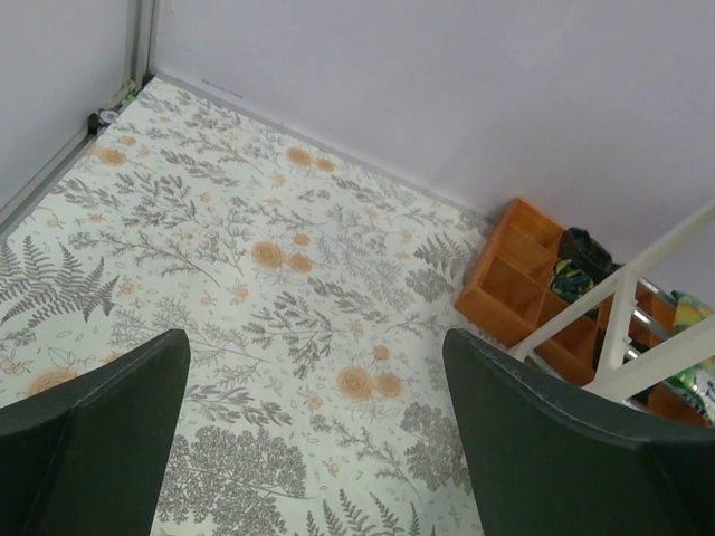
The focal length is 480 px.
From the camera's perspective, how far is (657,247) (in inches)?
18.53

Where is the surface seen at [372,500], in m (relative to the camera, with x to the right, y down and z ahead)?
(0.013, 0.214, 0.438)

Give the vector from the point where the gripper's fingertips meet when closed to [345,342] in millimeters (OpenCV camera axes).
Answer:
(-2, 62, 386)

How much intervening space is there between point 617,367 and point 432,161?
1.529 ft

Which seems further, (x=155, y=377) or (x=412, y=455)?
(x=412, y=455)

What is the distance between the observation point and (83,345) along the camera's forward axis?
413 mm

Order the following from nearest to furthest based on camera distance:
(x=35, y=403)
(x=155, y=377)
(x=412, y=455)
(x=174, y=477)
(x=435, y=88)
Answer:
(x=35, y=403)
(x=155, y=377)
(x=174, y=477)
(x=412, y=455)
(x=435, y=88)

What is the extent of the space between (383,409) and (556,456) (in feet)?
1.436

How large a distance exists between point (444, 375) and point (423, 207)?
0.288m

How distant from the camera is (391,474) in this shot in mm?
462

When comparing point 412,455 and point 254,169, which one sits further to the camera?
point 254,169

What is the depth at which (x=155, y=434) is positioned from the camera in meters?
0.114

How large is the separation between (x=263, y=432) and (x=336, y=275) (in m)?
0.220

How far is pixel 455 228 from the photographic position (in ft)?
2.466

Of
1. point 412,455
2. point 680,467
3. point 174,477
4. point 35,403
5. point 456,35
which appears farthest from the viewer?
point 456,35

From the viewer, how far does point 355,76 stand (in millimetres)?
682

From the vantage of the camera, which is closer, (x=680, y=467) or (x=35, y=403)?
(x=680, y=467)

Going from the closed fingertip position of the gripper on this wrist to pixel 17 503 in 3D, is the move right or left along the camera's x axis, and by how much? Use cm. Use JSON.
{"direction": "left", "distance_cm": 3.4}

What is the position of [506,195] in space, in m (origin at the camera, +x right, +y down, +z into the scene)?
(0.241, -0.117, 0.797)

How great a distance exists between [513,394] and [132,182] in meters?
0.554

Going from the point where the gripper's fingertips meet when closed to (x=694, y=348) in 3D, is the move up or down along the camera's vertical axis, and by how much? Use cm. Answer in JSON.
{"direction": "down", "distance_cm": 3.2}

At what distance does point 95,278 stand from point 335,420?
27.5 cm

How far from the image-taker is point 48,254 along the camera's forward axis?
0.451 m

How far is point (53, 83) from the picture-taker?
50.6 cm

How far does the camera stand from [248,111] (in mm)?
723

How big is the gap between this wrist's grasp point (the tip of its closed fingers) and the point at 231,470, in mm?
312

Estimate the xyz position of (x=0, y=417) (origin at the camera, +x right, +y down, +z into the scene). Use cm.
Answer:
(-5.9, 2.5, 7.5)
